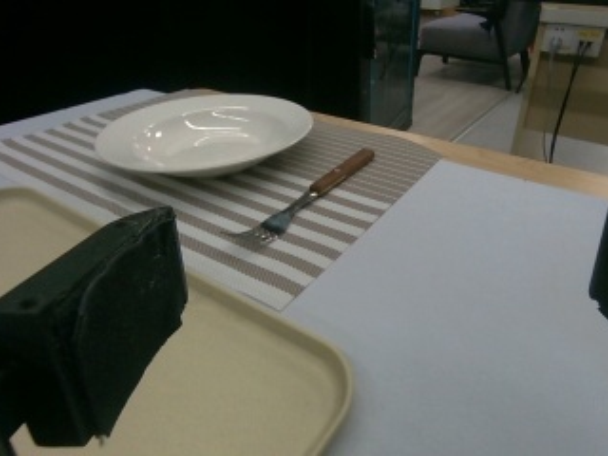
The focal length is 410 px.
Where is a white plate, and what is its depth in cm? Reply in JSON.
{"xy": [200, 137], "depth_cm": 47.2}
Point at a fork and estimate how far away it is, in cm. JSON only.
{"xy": [265, 232], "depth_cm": 32.8}
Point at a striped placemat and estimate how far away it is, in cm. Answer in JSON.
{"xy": [46, 158], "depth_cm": 44.0}
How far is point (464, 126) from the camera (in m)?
2.51
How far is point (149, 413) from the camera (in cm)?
19.8
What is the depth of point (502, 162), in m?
0.49
